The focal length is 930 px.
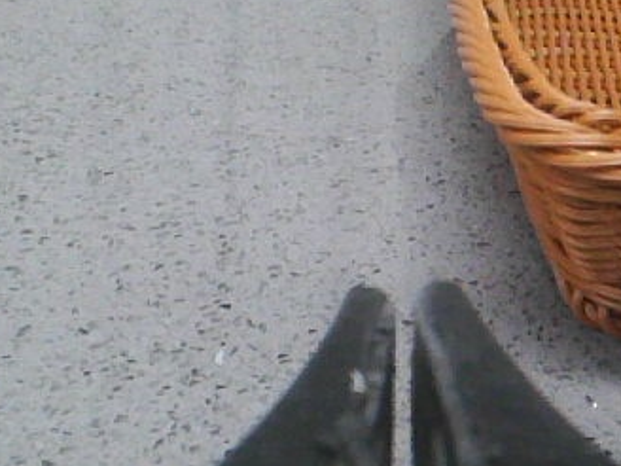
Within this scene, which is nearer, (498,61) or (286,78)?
(498,61)

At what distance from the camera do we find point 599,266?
8.60 inches

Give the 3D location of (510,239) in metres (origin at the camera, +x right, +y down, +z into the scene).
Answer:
(0.058, 0.002, 0.270)

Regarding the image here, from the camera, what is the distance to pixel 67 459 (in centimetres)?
20.2

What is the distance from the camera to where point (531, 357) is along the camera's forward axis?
0.23 meters

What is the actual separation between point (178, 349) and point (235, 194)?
7.0 cm

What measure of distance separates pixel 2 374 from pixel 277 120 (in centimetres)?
13.9

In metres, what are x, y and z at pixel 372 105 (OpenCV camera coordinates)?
(0.023, -0.047, 0.343)

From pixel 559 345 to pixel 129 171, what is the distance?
14.2 centimetres

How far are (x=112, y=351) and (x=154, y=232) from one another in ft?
0.16

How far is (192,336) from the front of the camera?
0.23 m

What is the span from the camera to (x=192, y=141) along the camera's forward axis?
314mm

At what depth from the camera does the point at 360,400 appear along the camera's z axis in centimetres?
8.5

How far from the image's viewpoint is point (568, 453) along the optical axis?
74mm

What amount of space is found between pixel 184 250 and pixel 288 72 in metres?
0.12

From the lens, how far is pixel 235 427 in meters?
0.21

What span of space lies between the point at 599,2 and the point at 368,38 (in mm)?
113

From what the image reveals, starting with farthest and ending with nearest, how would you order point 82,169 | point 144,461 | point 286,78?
point 286,78 → point 82,169 → point 144,461

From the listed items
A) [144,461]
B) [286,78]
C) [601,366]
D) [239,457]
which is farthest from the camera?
[286,78]

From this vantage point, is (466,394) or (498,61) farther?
(498,61)

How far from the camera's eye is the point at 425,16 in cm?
42.6

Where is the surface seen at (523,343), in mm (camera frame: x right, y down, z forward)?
(53, 28, 233)

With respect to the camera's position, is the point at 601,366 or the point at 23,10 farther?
the point at 23,10
